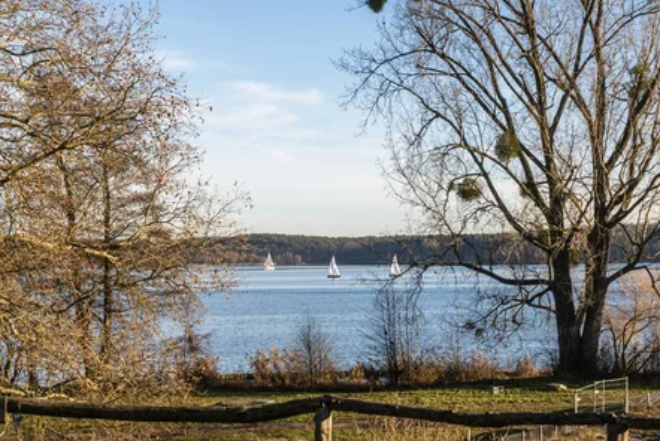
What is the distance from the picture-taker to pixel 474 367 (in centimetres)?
3348

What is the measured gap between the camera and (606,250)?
103 feet

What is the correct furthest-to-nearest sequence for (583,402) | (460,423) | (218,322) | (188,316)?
(218,322) → (583,402) → (188,316) → (460,423)

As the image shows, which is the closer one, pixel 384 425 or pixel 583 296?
pixel 384 425

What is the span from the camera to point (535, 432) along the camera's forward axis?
2043cm

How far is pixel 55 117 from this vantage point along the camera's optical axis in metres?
12.4

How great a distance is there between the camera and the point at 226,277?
19.9 meters

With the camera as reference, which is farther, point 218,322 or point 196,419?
point 218,322

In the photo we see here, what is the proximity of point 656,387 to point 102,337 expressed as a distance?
20.7 meters

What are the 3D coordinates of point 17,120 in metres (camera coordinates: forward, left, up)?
(12.08, 3.87, 1.24)

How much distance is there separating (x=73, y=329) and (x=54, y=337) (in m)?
0.50

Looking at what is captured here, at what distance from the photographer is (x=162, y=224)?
761 inches

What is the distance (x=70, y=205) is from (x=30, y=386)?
2.54m

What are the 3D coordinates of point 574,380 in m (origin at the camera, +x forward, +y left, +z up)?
(31.02, -7.73, -5.06)

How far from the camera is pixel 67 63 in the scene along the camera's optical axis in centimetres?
1260

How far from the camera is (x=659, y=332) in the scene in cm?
3870

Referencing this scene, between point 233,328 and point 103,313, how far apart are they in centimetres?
4975

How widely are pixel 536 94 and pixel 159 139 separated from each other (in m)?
19.9

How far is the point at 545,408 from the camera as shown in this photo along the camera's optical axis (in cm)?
2441

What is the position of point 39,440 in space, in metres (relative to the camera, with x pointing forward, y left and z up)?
(13.01, 3.89, -2.94)

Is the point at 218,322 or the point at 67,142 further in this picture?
the point at 218,322

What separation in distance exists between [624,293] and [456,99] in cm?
1610

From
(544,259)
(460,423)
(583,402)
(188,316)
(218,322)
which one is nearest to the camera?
(460,423)
